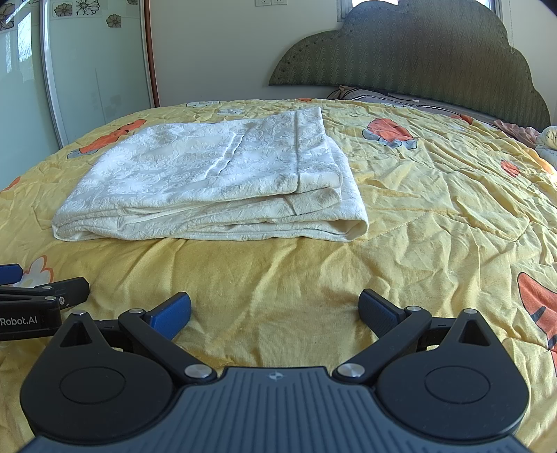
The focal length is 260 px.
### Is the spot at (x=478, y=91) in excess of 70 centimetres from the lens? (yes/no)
Yes

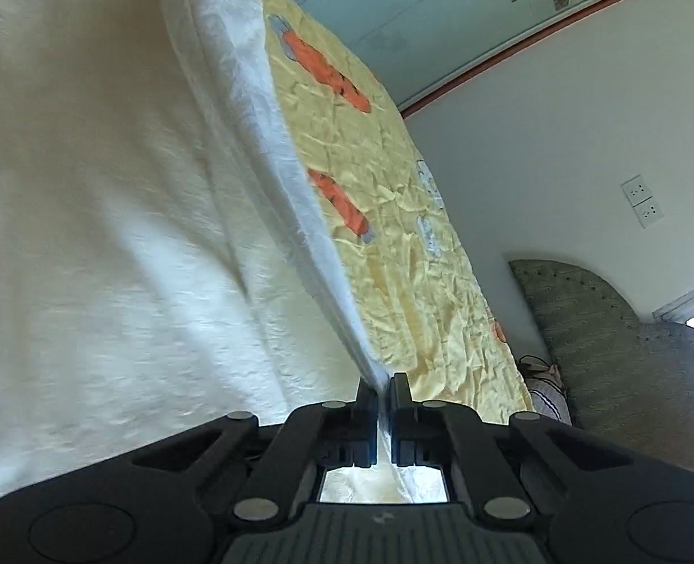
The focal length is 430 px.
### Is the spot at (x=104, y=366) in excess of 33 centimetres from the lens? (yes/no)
No

